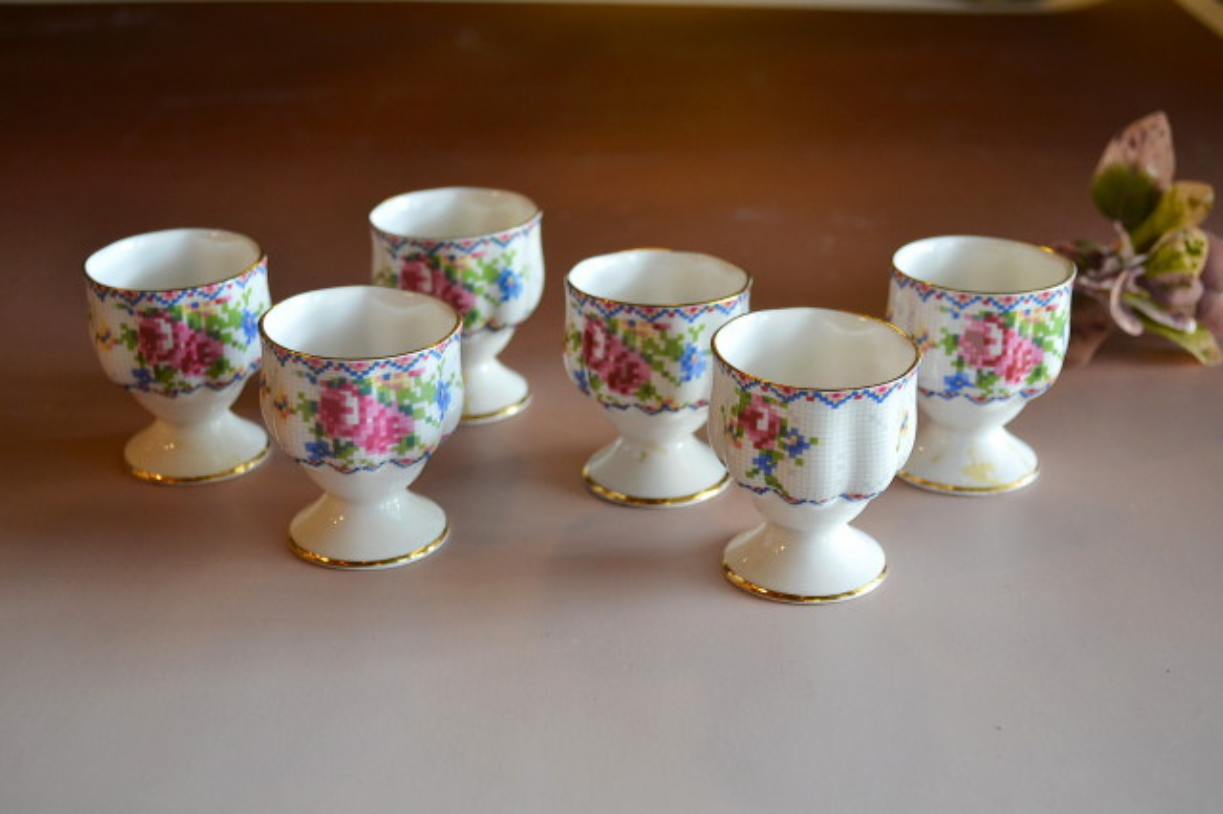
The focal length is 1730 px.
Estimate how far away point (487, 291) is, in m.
0.522
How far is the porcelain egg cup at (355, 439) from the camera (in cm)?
46.4
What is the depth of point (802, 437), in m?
0.420
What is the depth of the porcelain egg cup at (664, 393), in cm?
49.6
